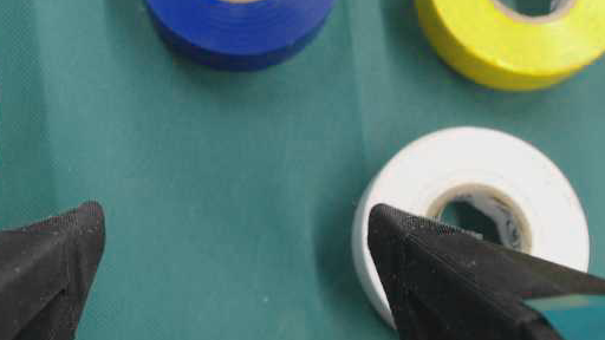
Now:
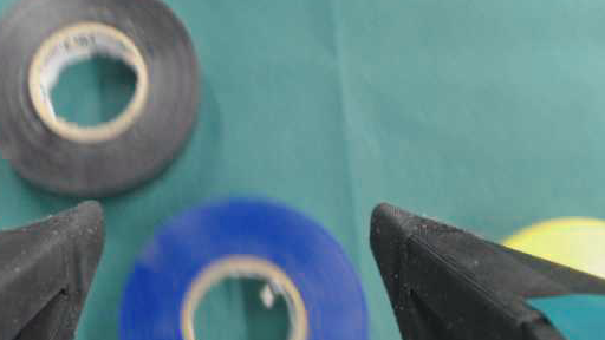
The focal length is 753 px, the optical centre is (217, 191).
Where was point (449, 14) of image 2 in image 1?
out of view
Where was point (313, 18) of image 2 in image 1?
out of view
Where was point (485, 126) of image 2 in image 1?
out of view
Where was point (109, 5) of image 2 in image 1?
out of view
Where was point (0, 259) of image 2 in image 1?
on the gripper
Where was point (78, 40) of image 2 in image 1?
out of view
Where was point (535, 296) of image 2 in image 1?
on the gripper
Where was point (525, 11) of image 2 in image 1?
out of view
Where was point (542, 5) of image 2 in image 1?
out of view
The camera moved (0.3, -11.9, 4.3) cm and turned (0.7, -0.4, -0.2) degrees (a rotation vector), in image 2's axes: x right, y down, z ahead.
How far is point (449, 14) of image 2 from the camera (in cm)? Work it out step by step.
In image 1: out of view, so can't triangulate
Estimated depth ≈ 26.2 cm
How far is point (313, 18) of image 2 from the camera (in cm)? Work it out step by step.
In image 1: out of view, so can't triangulate
Estimated depth ≈ 26.1 cm
